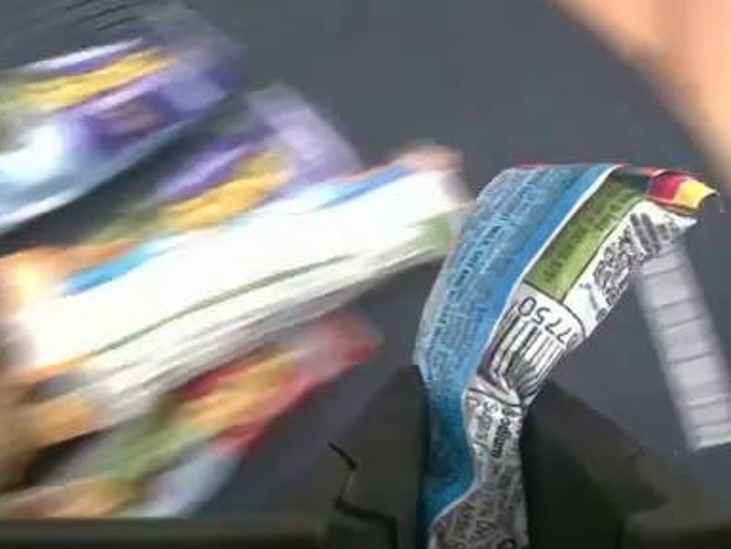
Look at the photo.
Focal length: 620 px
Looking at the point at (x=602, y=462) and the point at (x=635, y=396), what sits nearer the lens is the point at (x=602, y=462).
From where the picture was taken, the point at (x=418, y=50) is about 224 mm away.
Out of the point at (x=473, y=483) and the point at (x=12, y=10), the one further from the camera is the point at (x=12, y=10).
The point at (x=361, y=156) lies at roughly 203 mm from the camera.
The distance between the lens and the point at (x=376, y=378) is 181 mm.
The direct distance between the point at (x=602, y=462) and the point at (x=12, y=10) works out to 204 mm.
